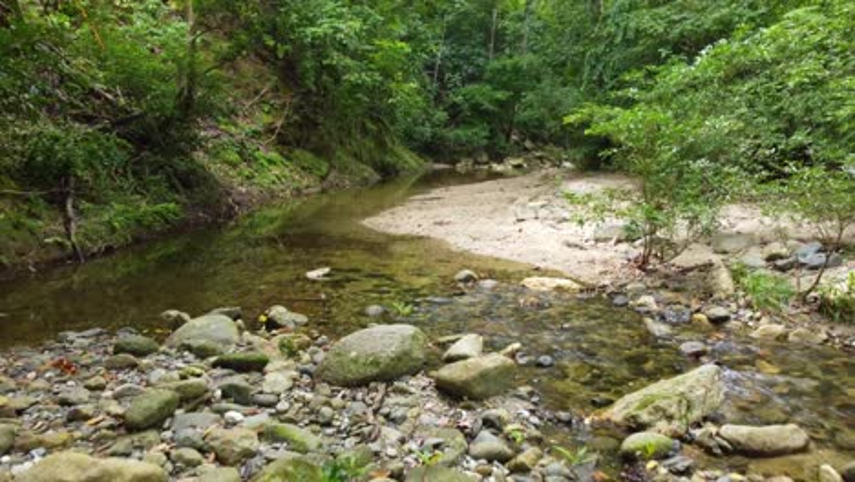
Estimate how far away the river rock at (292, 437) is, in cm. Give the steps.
Opposite edges: (265, 425), (319, 447)
True size ~ 34.1 cm
Apparent size = sqrt((319 - 265)**2 + (447 - 425)**2) = 58 px
Focal length ~ 590 px
Depth = focal length * true size / apparent size = 590 * 34.1 / 58 = 346.9 cm
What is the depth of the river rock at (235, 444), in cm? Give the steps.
Opposite edges: (205, 445), (259, 445)
True size ~ 30.0 cm
Apparent size = 259 - 205 = 54 px
Depth = focal length * true size / apparent size = 590 * 30.0 / 54 = 327.8 cm
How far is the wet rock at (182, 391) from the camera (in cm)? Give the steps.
Opposite edges: (162, 388), (205, 379)
True size ~ 29.3 cm
Apparent size = sqrt((205 - 162)**2 + (388 - 379)**2) = 44 px
Depth = focal length * true size / apparent size = 590 * 29.3 / 44 = 392.9 cm
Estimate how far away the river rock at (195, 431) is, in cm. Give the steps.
Opposite edges: (170, 425), (219, 425)
True size ~ 29.0 cm
Apparent size = 219 - 170 = 49 px
Depth = focal length * true size / apparent size = 590 * 29.0 / 49 = 349.2 cm
